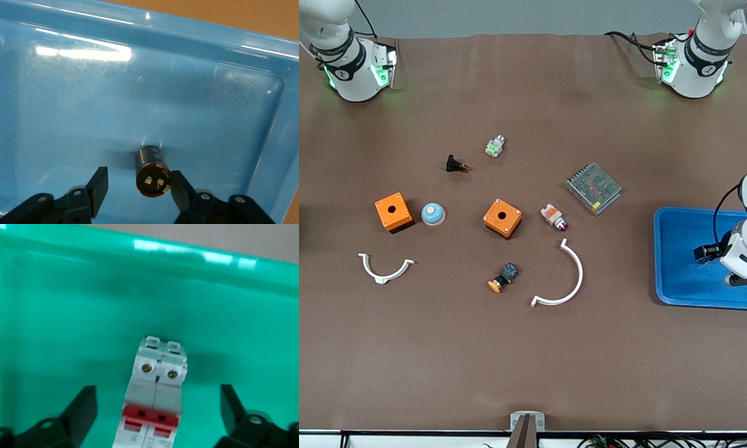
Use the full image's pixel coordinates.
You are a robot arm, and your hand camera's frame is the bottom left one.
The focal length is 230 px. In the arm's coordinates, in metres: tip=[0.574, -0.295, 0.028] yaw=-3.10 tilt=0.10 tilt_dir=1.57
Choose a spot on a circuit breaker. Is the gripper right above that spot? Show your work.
Circuit breaker: at (155, 400)
Where the gripper would land: (158, 390)
Gap right in the picture ≈ -0.001 m
Gap up in the picture ≈ 0.011 m (measured in the arm's xy plane; from this camera angle, the point appears below the landing spot)
Picture right, in the arm's axes = (cos(yaw), sin(yaw)) = (cos(-3.10), sin(-3.10)) = (-0.999, -0.042)
Picture up, in the arm's axes = (-sin(yaw), cos(yaw)) = (0.042, -0.999)
Move = gap right × picture right + gap up × picture up = -0.001 × (-0.999, -0.042) + 0.011 × (0.042, -0.999) = (0.001, -0.011) m
Goal = tip + move = (0.574, -0.295) + (0.001, -0.011) = (0.575, -0.306) m
Distance to move = √(0.001² + (-0.011)²) = 0.011 m
Lined up (within 0.02 m)? 0.011 < 0.02, so yes
